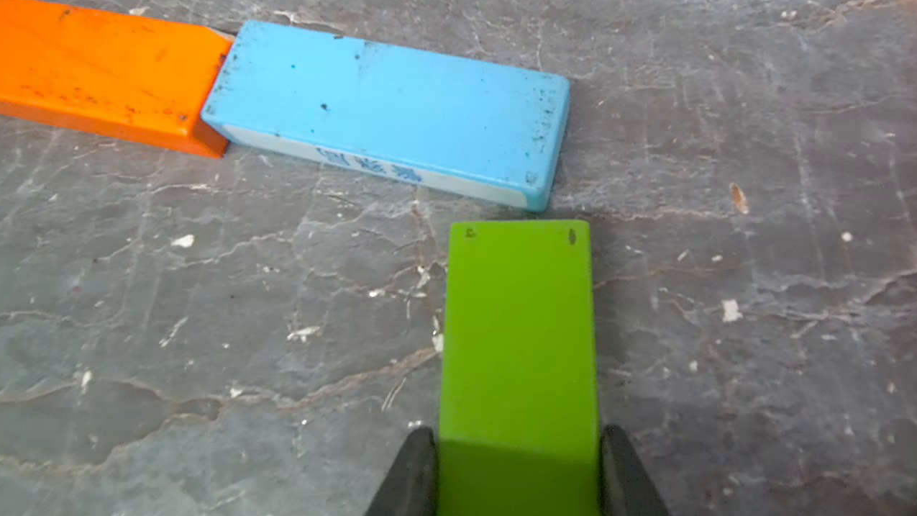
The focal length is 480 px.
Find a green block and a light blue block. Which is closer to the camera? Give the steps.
Green block: at (519, 343), depth ≈ 9.3 cm
Light blue block: at (388, 111), depth ≈ 11.5 cm
Comparison: 9.3 < 11.5
Closer: green block
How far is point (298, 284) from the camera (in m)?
0.12
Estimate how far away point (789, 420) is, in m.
0.10
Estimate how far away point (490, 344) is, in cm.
9.3
